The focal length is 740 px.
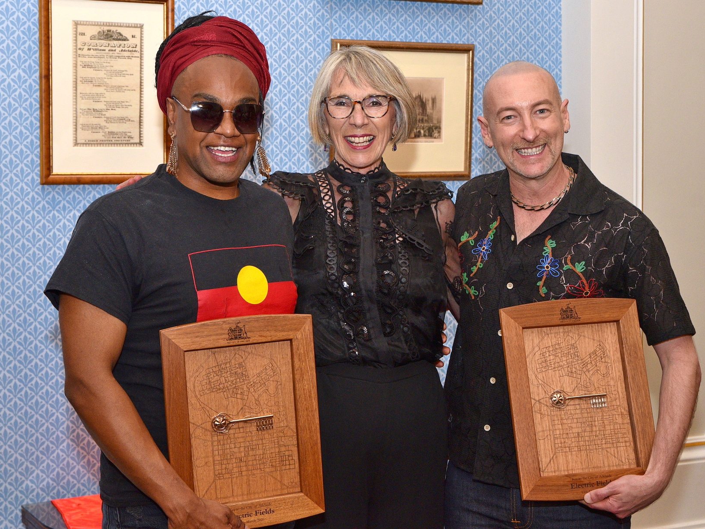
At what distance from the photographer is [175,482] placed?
165 centimetres

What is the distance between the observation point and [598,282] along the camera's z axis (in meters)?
2.13

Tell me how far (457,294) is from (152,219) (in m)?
1.10

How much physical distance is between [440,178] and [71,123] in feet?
5.38

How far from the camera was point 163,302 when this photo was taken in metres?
1.76

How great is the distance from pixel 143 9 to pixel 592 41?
200 cm

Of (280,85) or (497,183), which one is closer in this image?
(497,183)

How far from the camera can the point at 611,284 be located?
7.06 feet

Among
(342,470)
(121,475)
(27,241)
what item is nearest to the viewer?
(121,475)

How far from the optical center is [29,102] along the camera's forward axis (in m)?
2.87

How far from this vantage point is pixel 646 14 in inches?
138

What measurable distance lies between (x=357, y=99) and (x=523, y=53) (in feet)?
5.03

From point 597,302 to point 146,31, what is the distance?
205cm

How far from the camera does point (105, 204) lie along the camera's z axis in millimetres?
1729

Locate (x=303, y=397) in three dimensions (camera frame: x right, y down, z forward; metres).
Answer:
(-0.12, 0.33, 1.84)

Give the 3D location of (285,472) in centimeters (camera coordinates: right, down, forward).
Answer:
(-16, 51, 180)

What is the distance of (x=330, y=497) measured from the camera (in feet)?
7.00

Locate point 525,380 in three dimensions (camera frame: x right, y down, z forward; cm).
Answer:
(46, 31, 196)

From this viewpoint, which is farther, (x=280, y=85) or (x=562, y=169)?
(x=280, y=85)

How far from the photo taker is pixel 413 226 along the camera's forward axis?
236 centimetres

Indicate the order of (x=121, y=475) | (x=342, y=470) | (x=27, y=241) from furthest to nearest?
1. (x=27, y=241)
2. (x=342, y=470)
3. (x=121, y=475)

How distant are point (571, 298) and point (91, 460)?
207cm
